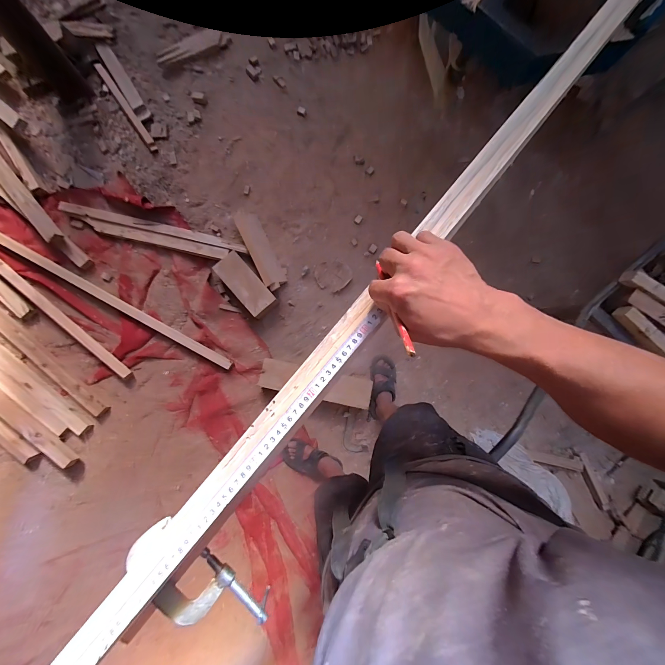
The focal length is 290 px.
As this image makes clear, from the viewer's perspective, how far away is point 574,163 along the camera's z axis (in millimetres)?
1562

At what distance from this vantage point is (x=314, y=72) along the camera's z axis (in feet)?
4.61

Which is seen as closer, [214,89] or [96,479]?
[96,479]

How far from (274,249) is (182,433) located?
2.926 feet

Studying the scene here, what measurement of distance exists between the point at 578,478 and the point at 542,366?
4.912ft

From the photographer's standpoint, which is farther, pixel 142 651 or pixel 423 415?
pixel 142 651

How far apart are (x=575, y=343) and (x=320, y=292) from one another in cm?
110.4

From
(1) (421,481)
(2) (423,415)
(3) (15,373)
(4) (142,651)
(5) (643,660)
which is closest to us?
(5) (643,660)

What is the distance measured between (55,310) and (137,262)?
1.239 ft

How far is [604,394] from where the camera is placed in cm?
23.4

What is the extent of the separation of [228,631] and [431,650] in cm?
139.2

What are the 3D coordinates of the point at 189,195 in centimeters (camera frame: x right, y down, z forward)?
(-64.8, -62.1, 131.5)

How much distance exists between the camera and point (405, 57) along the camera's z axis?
139.7 cm

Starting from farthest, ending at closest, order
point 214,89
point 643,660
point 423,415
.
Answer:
1. point 214,89
2. point 423,415
3. point 643,660

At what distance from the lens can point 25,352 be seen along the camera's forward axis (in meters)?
1.20

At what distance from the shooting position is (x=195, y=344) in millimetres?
1220

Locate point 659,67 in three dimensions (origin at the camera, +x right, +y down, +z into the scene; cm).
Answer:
(140.3, -113.4, 124.0)

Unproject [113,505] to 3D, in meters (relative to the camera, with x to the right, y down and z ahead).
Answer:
(-0.952, 0.753, 1.259)

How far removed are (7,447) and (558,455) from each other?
2378 millimetres

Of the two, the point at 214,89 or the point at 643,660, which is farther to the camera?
the point at 214,89

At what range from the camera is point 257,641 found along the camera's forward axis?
43.66 inches

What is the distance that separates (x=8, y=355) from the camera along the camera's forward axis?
120.7cm

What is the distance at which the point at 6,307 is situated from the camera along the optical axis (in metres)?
1.23
